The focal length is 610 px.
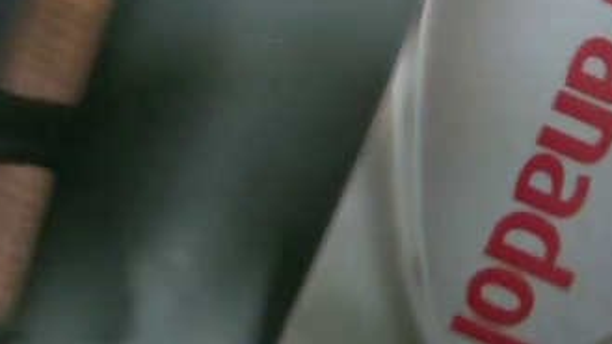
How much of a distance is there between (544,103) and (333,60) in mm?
39

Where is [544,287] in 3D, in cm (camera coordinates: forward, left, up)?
(7.3, -3.0, -1.4)

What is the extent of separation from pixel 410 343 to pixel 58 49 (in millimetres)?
62

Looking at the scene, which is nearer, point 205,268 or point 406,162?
point 406,162

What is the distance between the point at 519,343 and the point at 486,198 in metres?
0.019

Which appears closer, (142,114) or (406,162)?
(406,162)

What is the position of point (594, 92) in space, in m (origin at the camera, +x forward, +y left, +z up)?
(0.070, -0.034, 0.010)

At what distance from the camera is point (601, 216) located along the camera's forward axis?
7.1 centimetres

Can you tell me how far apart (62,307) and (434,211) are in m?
0.068

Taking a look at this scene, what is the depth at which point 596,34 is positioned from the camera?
0.069 m

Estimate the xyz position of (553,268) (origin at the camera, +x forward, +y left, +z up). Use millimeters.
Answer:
(72, -31, -12)

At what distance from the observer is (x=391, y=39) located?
0.098 m

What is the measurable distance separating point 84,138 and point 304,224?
37 mm

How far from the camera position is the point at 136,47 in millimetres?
99

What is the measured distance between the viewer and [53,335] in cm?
10.7

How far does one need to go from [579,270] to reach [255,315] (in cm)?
5.6

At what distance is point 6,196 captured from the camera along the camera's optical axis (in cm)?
8.8

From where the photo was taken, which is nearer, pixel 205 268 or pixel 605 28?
pixel 605 28

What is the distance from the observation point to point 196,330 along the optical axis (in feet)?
0.355

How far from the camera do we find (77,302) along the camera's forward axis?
108 mm

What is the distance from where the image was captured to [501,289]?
0.242 feet
